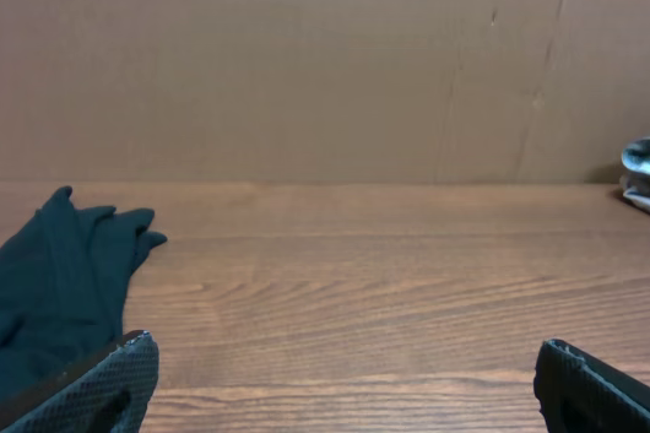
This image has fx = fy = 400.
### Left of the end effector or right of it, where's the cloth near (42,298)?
Left.

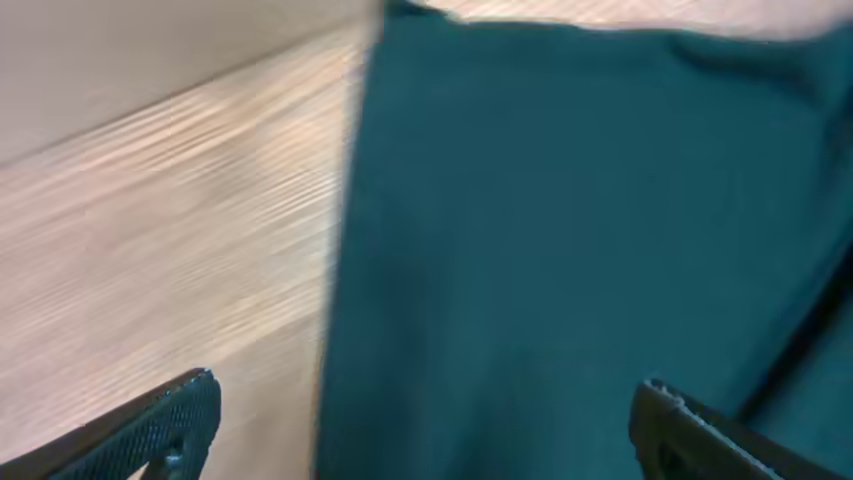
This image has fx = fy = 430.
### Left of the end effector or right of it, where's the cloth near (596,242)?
Right.

